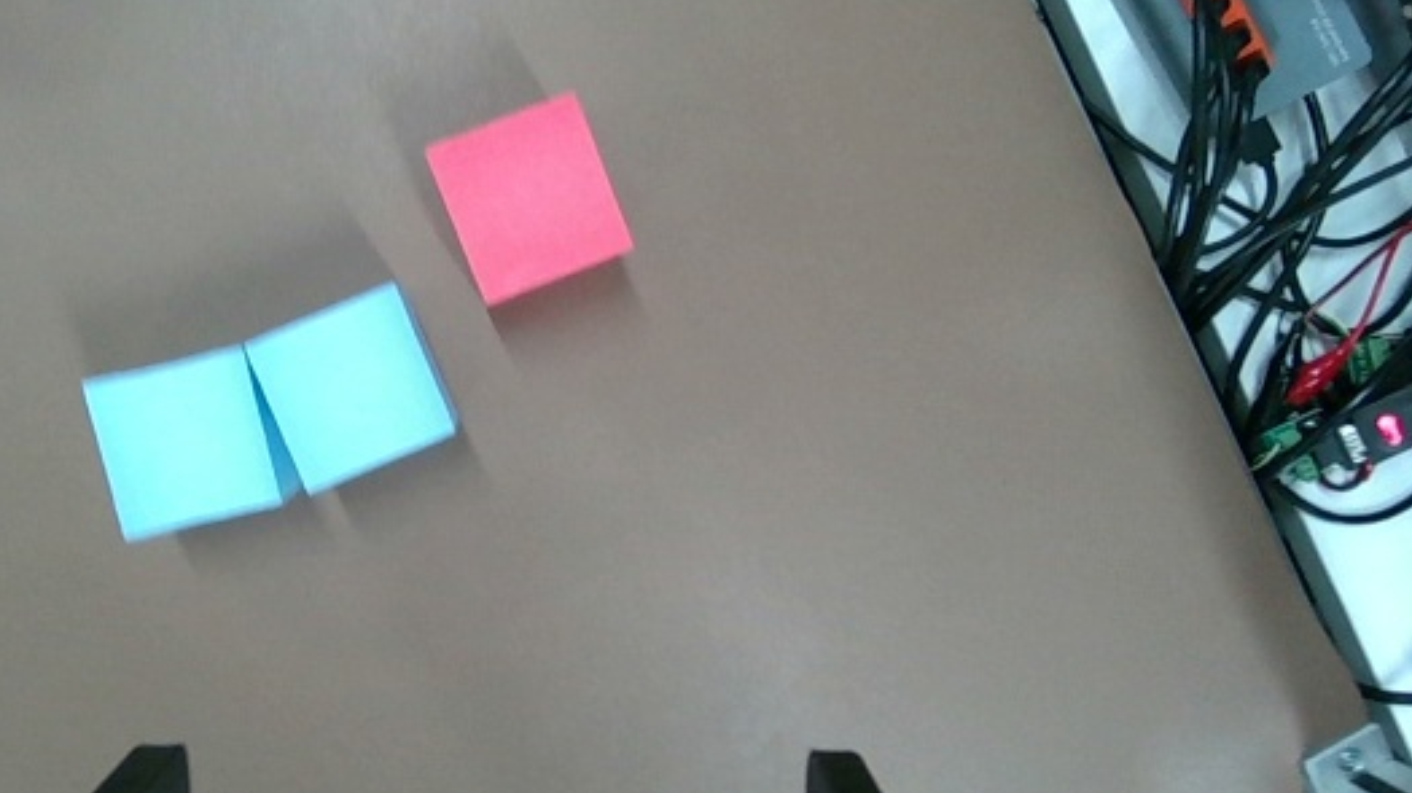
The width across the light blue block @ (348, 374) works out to 6.1 centimeters.
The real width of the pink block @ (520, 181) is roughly 5.9 centimeters.
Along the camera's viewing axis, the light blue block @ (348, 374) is 38.7 centimeters out.
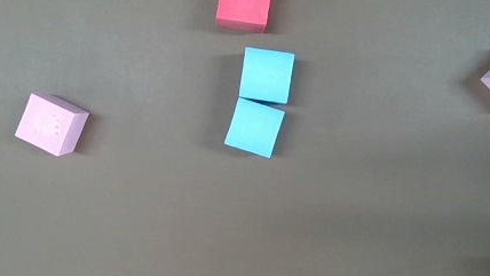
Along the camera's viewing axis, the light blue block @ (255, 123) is 54.9 centimeters out.
